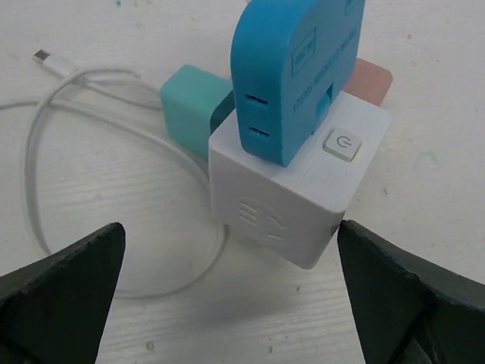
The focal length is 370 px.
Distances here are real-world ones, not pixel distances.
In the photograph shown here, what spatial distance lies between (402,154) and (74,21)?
0.216 m

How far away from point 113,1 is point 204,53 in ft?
0.211

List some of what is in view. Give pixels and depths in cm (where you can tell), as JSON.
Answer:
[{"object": "socket", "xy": [288, 198], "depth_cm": 13.1}, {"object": "pink plug", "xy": [371, 82]}, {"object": "blue plug", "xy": [300, 55], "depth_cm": 10.1}, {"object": "mint plug", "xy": [191, 109], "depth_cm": 16.9}, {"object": "white cable", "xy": [29, 174]}]

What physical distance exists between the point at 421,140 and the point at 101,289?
0.199 metres

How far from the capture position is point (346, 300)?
0.691ft

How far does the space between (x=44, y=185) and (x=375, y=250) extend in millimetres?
179

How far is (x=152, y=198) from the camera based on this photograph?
0.687 feet

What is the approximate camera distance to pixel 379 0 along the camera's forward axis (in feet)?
0.776

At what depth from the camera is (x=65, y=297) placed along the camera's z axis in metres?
0.104

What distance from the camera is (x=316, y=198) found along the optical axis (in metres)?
0.126

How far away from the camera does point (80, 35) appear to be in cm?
21.8

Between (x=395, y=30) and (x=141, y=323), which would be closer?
(x=141, y=323)

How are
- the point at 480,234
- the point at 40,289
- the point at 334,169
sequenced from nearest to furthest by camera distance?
the point at 40,289 < the point at 334,169 < the point at 480,234

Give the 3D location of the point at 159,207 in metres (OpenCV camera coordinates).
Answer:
(-0.046, 0.014, 0.209)

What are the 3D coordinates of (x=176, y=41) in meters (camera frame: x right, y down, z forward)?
(-0.040, -0.086, 0.222)

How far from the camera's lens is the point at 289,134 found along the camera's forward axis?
0.118 metres

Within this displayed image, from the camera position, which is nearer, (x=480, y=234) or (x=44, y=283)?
(x=44, y=283)

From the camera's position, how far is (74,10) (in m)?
0.220
